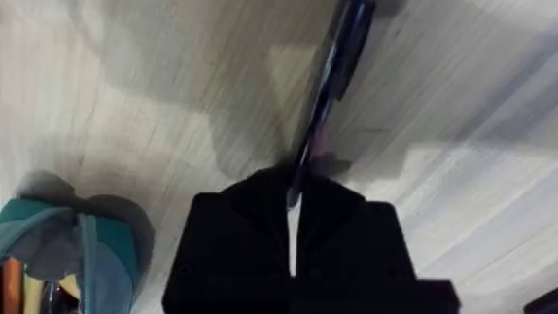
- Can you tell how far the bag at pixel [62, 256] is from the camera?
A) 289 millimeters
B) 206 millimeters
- B
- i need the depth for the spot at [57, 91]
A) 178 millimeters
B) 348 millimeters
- A
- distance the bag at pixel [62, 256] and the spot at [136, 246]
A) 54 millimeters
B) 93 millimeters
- A
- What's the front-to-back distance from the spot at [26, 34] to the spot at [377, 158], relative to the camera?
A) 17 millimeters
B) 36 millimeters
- B
